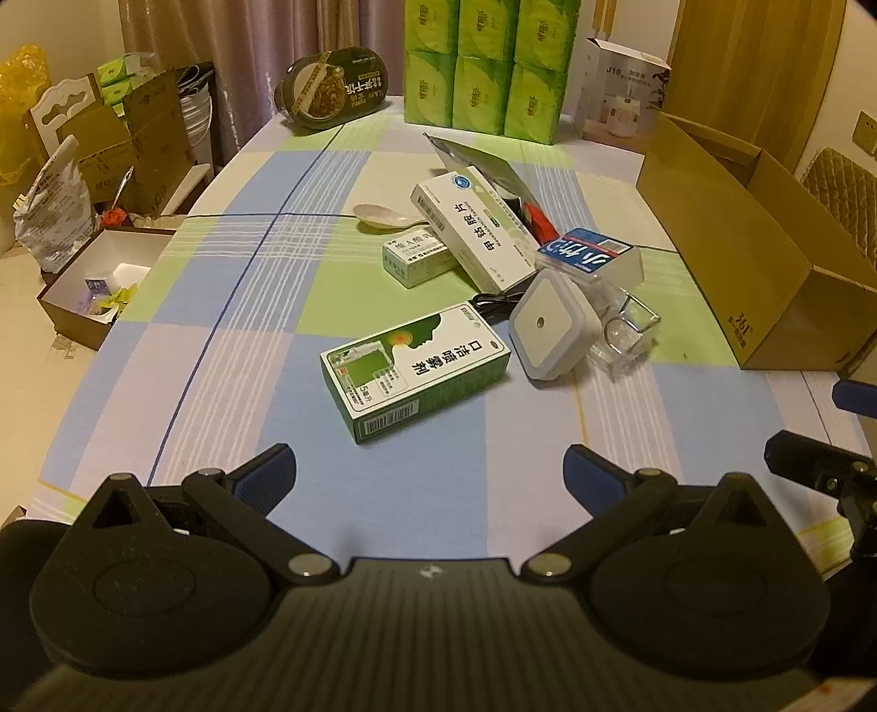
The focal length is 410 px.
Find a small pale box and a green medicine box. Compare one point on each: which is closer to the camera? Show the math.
Small pale box: at (419, 260), depth ~ 33.5 cm
Green medicine box: at (416, 373), depth ~ 25.1 cm
Comparison: 25.1 < 33.5
Closer to the camera: green medicine box
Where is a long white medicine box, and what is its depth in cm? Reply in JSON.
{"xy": [472, 230], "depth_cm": 33.2}
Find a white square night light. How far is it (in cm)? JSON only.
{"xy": [551, 331], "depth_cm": 26.9}
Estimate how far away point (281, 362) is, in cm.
29.0
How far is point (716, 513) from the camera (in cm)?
6.5
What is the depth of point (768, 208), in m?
0.434
